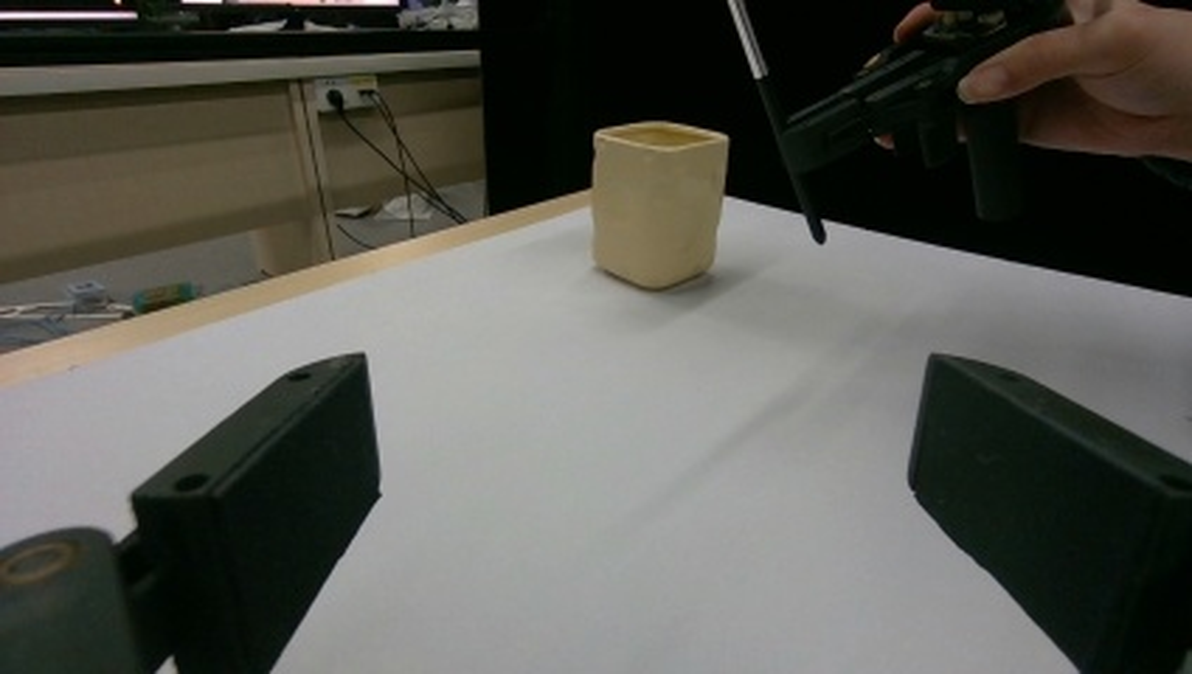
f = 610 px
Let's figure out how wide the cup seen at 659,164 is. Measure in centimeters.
10.0 cm
